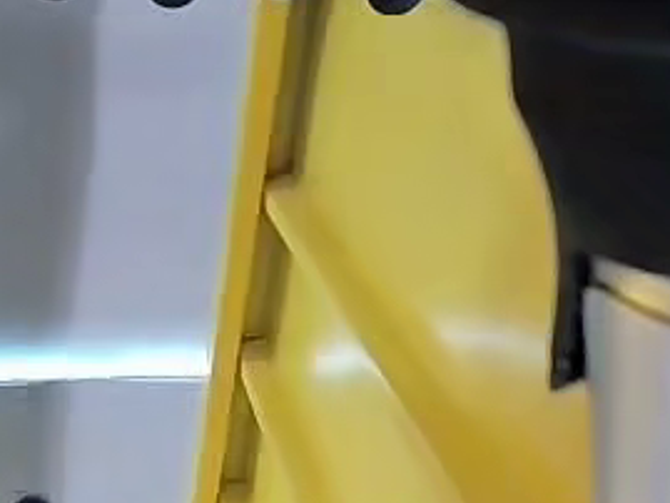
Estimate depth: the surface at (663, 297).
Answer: 72 mm
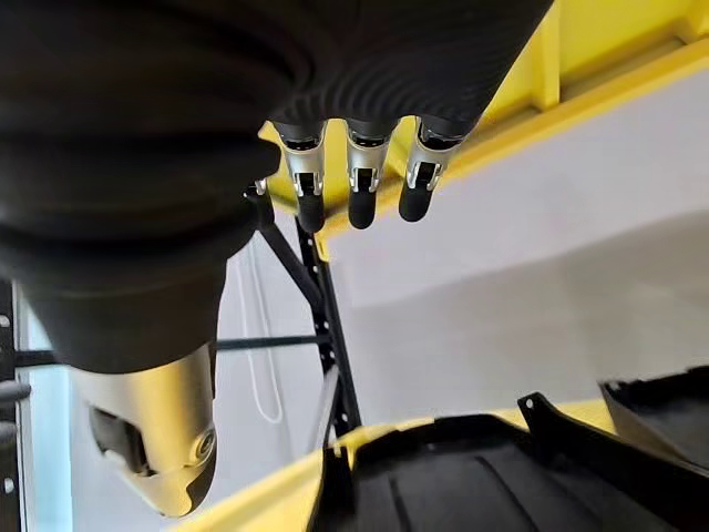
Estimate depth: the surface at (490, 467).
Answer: 115 mm
